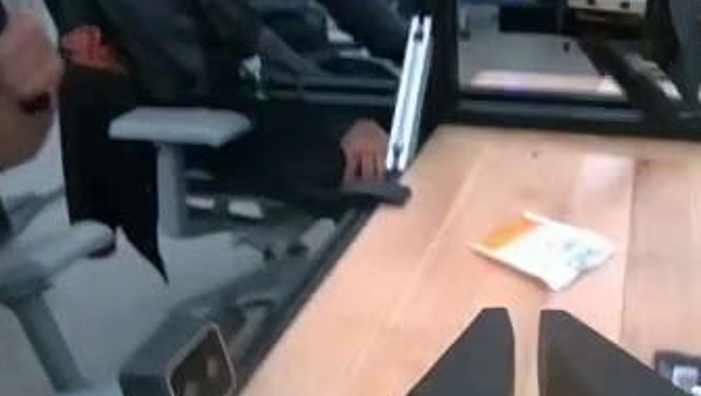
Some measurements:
Operator: Estimate the distance from the camera to pixel (637, 313).
[1] 201 mm
[2] 103 mm
[3] 394 mm
Robot: [3] 394 mm
Operator: I want to know how far pixel (584, 3) is from the camera.
[1] 844 mm
[2] 581 mm
[3] 400 mm
[4] 276 mm
Robot: [3] 400 mm
Operator: How far is pixel (551, 216) to pixel (371, 128)?
[1] 270 mm
[2] 1104 mm
[3] 134 mm
[4] 546 mm
Robot: [1] 270 mm
Operator: Please compare pixel (551, 216) and pixel (591, 95) and say which is nearer to the camera.
[1] pixel (591, 95)
[2] pixel (551, 216)
Robot: [2] pixel (551, 216)
Operator: Which is the closer of the two, pixel (371, 128) or pixel (229, 371)?
[1] pixel (371, 128)
[2] pixel (229, 371)
Robot: [2] pixel (229, 371)
Operator: what is distance of pixel (582, 105) to the camera
[1] 1081 mm
[2] 672 mm
[3] 260 mm
[4] 418 mm
Robot: [2] 672 mm
Operator: Compute the norm of the vector from pixel (591, 95) to pixel (637, 313).
[1] 576 mm
[2] 348 mm
[3] 210 mm
[4] 127 mm
Robot: [2] 348 mm
